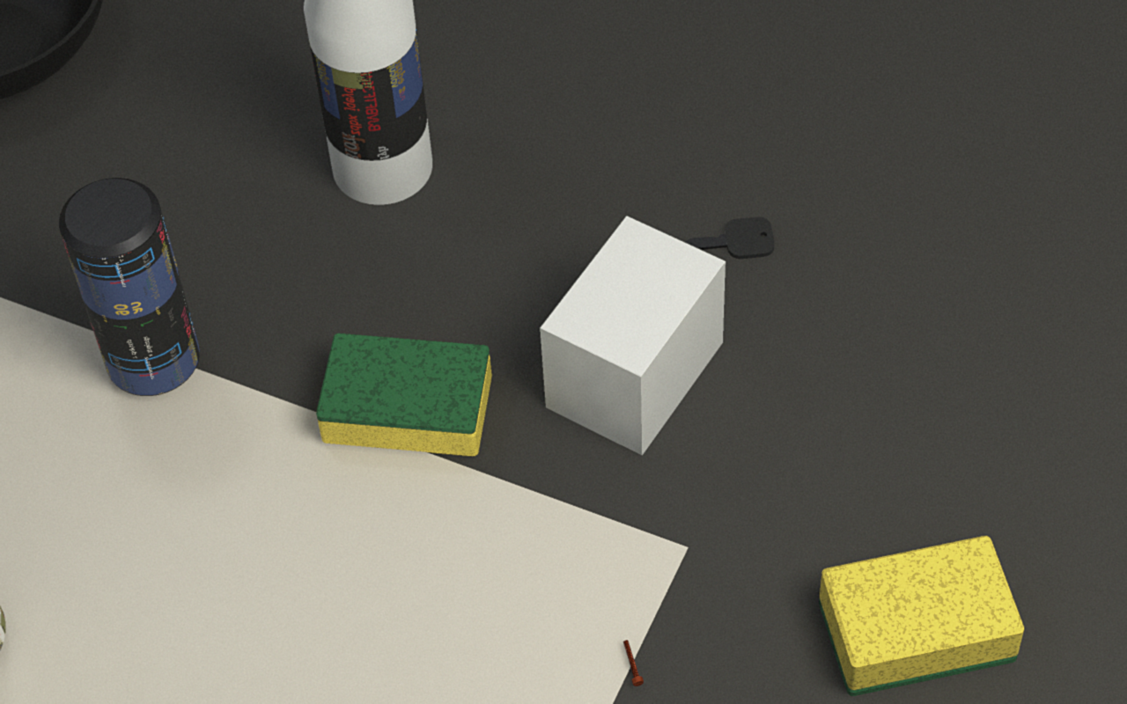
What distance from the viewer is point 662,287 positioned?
125.1cm

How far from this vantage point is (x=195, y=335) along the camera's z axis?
1316mm

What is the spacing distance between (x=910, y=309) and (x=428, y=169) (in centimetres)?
29.7

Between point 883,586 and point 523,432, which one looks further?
point 523,432

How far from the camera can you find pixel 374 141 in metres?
1.342

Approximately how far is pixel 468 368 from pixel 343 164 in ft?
0.545

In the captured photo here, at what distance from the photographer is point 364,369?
1.283 metres

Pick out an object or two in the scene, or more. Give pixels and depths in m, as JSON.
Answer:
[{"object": "bolt", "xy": [636, 675], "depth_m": 1.195}]

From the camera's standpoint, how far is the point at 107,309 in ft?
4.079

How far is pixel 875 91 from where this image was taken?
56.17 inches

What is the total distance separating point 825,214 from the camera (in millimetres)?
1372

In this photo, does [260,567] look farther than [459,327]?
No

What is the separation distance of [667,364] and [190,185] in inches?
13.20

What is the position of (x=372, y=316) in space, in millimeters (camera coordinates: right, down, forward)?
(-109, -20, 1340)

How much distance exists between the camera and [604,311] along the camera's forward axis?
1242 millimetres

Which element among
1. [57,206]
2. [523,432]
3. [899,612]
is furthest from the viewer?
[57,206]

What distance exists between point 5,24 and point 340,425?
0.397 metres

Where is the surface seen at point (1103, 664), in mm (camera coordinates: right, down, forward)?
(275, 159, 1194)
